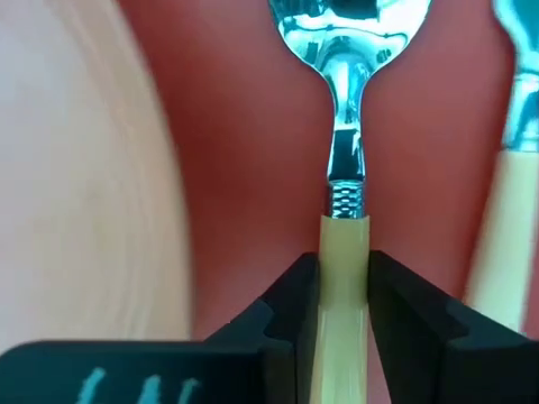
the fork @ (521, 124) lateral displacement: right: 1.9 inches
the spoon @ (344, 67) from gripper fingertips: 2.2 inches
